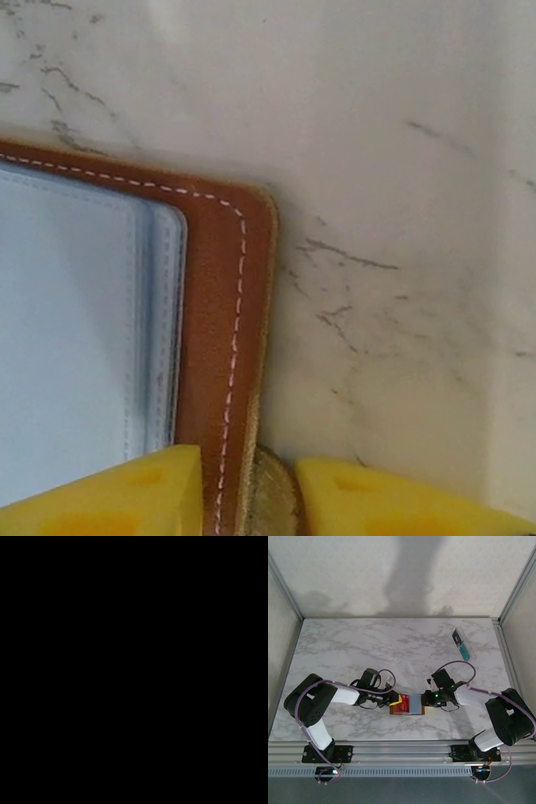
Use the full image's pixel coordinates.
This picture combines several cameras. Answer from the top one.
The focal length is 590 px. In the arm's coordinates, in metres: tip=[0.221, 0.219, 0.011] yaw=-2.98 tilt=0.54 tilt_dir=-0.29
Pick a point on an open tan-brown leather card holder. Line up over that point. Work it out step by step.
Open tan-brown leather card holder: at (220, 337)
Going straight down, the gripper lands at: (252, 477)
Error right in the image ≈ -0.003 m
Error up in the image ≈ 0.024 m
Image right, in the arm's axes = (cos(yaw), sin(yaw)) = (cos(-2.98), sin(-2.98)) = (-0.987, -0.161)
Image up, in the arm's axes = (-sin(yaw), cos(yaw)) = (0.161, -0.987)
Move = error right * image right + error up * image up = -0.003 * (-0.987, -0.161) + 0.024 * (0.161, -0.987) = (0.007, -0.023) m
New position = tip + move = (0.221, 0.219) + (0.007, -0.023) = (0.228, 0.196) m
Length of the move = sqrt(0.007^2 + (-0.023)^2) = 0.024 m
Lined up to begin with (within 0.02 m)? 0.024 >= 0.02, so no
